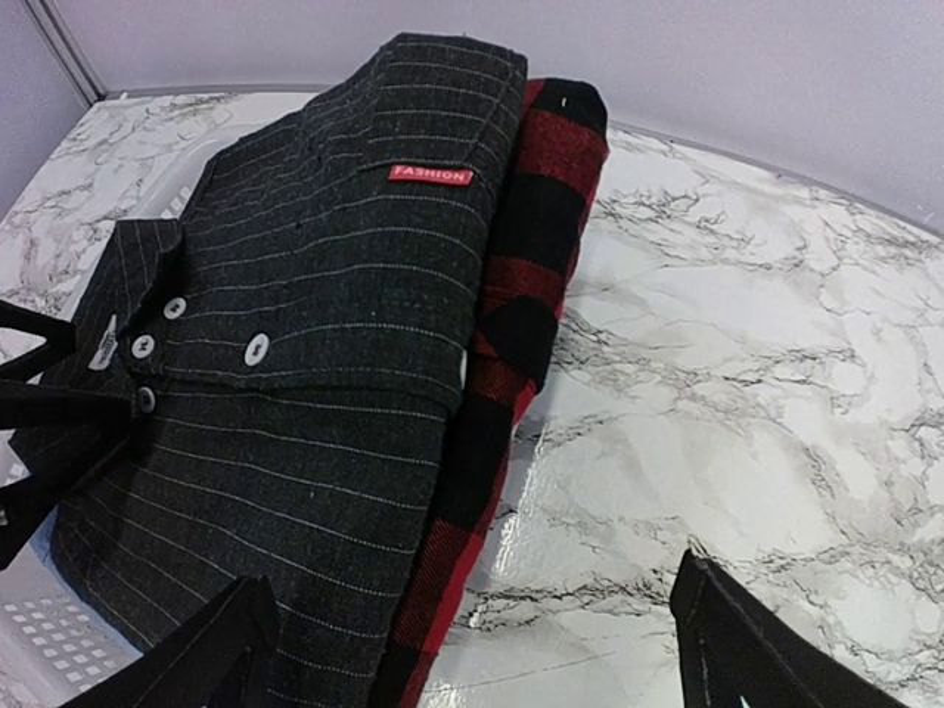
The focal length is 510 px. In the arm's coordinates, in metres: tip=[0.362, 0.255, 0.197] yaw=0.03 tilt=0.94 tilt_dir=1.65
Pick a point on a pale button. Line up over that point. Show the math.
Pale button: pixel (257, 350)
Where the gripper would land: (487, 599)
Offset right in the image ~ -0.068 m
Offset up in the image ~ 0.075 m
Image right, in the arm's axes = (cos(yaw), sin(yaw)) = (cos(0.03), sin(0.03)) = (1.000, 0.030)
Image up, in the arm's axes = (-sin(yaw), cos(yaw)) = (-0.030, 1.000)
Move = offset right * image right + offset up * image up = -0.068 * (1.000, 0.030) + 0.075 * (-0.030, 1.000) = (-0.070, 0.073) m
Goal = tip + move = (0.362, 0.255) + (-0.070, 0.073) = (0.292, 0.328) m
Distance to move = sqrt((-0.070)**2 + 0.073**2) = 0.101 m
Lined up already (within 0.02 m)? 0.101 >= 0.02, so no
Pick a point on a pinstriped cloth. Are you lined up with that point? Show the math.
Pinstriped cloth: pixel (286, 468)
Where the gripper would land: (487, 599)
Offset right in the image ~ -0.053 m
Offset up in the image ~ 0.037 m
Image right, in the arm's axes = (cos(yaw), sin(yaw)) = (cos(0.03), sin(0.03)) = (1.000, 0.030)
Image up, in the arm's axes = (-sin(yaw), cos(yaw)) = (-0.030, 1.000)
Move = offset right * image right + offset up * image up = -0.053 * (1.000, 0.030) + 0.037 * (-0.030, 1.000) = (-0.054, 0.035) m
Goal = tip + move = (0.362, 0.255) + (-0.054, 0.035) = (0.308, 0.290) m
Distance to move = sqrt((-0.054)**2 + 0.035**2) = 0.064 m
Lined up (within 0.02 m)? 0.064 >= 0.02, so no
